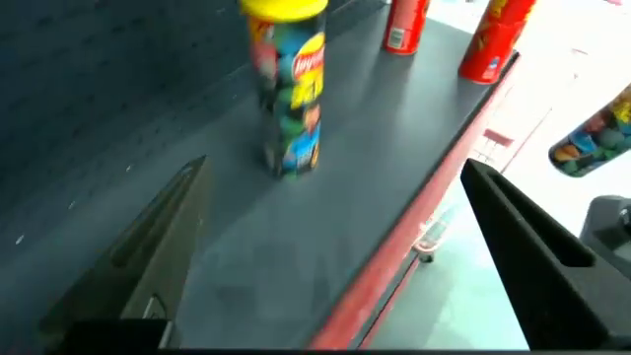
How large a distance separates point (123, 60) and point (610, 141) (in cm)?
61.9

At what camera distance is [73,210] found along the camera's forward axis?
0.367m

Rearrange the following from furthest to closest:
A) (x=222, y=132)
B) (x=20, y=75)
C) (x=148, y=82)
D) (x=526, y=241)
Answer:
(x=222, y=132)
(x=148, y=82)
(x=20, y=75)
(x=526, y=241)

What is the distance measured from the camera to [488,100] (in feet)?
1.698

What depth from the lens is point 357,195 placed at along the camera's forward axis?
1.274 ft

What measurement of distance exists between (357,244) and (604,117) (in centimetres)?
39.3

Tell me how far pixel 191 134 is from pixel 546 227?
0.440m

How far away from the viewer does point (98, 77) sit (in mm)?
321

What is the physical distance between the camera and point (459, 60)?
0.586m

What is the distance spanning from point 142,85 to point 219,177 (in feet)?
0.441

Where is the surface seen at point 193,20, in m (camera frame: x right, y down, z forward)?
(-0.142, -0.190, 0.374)

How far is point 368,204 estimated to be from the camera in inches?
14.94

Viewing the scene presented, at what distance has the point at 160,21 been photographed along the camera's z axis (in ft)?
1.129

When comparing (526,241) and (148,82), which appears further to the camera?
(148,82)

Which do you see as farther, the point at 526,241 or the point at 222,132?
the point at 222,132

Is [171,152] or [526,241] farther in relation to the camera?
[171,152]

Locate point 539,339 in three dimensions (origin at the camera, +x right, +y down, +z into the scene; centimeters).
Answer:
(6.0, 4.2, 8.5)

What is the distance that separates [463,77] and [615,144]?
0.757ft

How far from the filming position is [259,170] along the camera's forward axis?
414mm

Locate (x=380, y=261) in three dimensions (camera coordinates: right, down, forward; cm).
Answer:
(6.8, 8.3, 33.9)

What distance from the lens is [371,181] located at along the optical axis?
1.318 feet

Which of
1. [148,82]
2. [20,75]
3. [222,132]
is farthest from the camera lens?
[222,132]

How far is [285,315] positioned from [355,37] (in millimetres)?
545
